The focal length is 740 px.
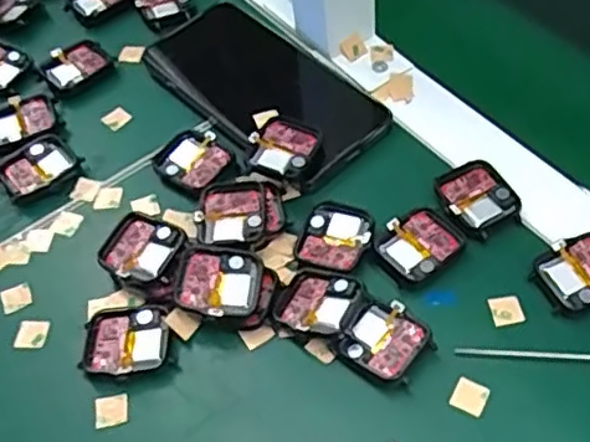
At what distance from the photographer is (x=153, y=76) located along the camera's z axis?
0.496 metres

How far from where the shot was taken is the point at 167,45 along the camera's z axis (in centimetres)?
50.5

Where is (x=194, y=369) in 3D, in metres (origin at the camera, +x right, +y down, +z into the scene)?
(-0.051, 0.075, 0.377)

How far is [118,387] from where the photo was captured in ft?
1.218

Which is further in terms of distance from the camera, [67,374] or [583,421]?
[67,374]

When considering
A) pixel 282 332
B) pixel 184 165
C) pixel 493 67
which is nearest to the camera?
pixel 282 332

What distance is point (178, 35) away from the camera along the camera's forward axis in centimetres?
51.0

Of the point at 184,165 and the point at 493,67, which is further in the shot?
the point at 493,67

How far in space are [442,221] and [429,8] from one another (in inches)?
15.86

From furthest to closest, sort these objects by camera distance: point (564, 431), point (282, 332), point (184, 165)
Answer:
1. point (184, 165)
2. point (282, 332)
3. point (564, 431)

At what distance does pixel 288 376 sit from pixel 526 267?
0.135m

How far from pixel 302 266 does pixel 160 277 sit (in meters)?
0.074

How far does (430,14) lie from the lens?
74.3cm

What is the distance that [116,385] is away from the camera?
0.371 m

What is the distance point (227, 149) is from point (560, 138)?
1.862ft

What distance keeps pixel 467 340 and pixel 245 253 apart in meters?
0.122

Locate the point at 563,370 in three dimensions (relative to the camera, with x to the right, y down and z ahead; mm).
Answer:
(130, 73, 352)

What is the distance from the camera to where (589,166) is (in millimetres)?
916

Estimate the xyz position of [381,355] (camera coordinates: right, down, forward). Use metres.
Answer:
(0.042, 0.066, 0.357)

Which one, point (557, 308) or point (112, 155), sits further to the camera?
point (112, 155)

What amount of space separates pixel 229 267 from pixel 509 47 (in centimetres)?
53.0

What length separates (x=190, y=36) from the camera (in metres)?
0.511

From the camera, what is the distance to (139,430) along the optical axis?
36.0cm
